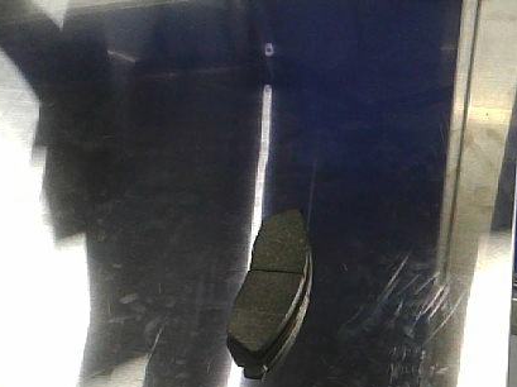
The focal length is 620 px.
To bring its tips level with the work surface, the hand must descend 17.5 centimeters.
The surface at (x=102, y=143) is 0.0 centimeters above the work surface.
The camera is 29.0 centimeters above the work surface.
